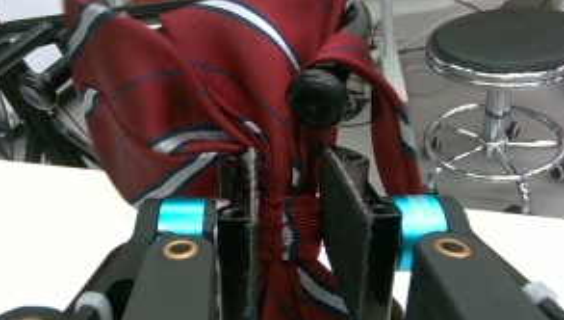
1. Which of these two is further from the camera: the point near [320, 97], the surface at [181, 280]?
The point near [320, 97] is the more distant one.
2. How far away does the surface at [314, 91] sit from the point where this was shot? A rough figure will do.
Close to 9 centimeters.
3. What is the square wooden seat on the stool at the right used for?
The stool's seat is round and dark, not square wood.
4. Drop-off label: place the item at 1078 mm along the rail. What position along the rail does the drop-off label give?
The label gives a position of 1078 mm along the rail.
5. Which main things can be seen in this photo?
A necktie, gripper jaws, a white tabletop, and a stool.
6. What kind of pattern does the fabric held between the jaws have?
Diagonal stripes.
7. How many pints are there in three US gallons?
There are 24 US pints in three US gallons.
